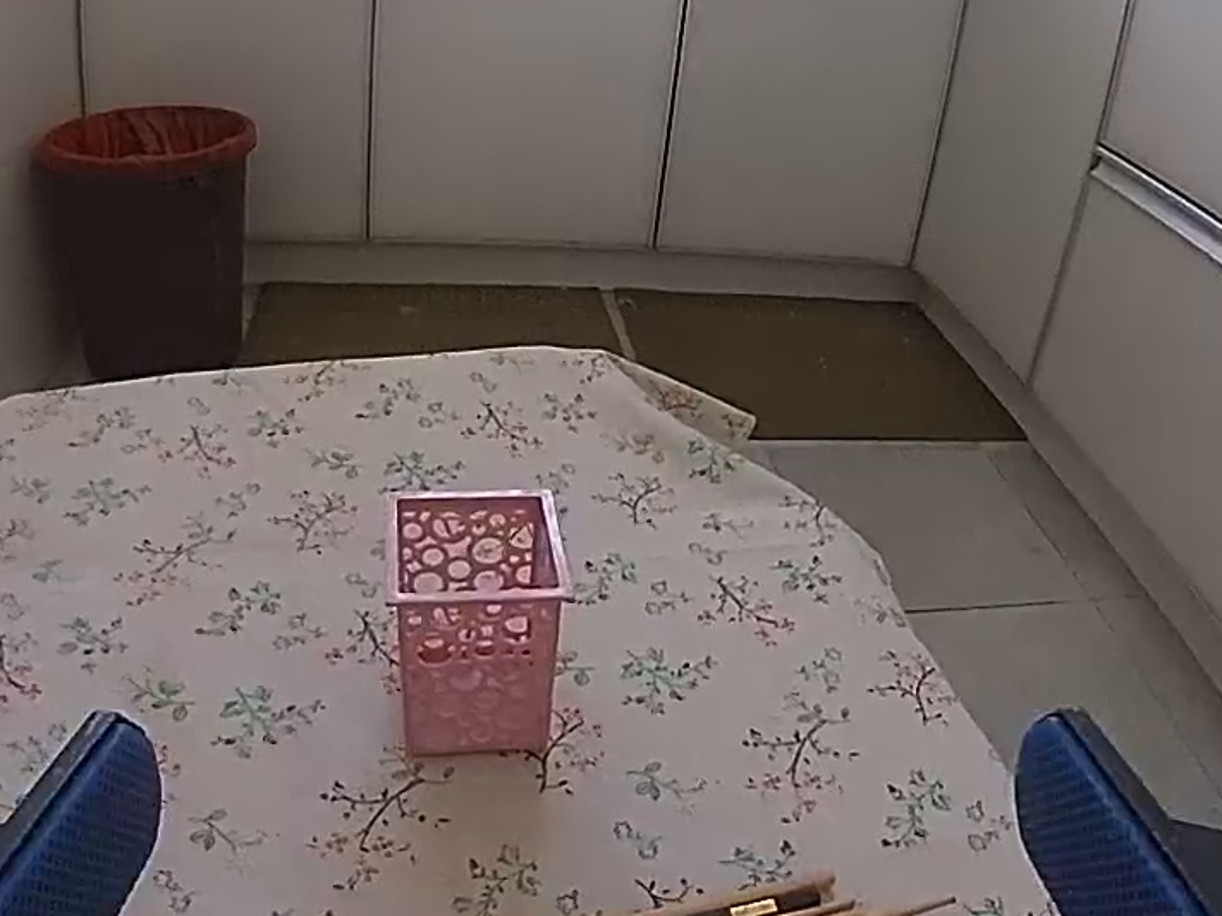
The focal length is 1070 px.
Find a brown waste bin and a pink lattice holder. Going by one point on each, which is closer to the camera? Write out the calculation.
Brown waste bin: pixel (140, 188), depth ≈ 105.4 cm
Pink lattice holder: pixel (473, 559), depth ≈ 49.8 cm
Compare the depths: 49.8 < 105.4
Closer: pink lattice holder
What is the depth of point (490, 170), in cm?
140.0
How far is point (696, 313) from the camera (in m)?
1.513
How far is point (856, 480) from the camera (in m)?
1.195
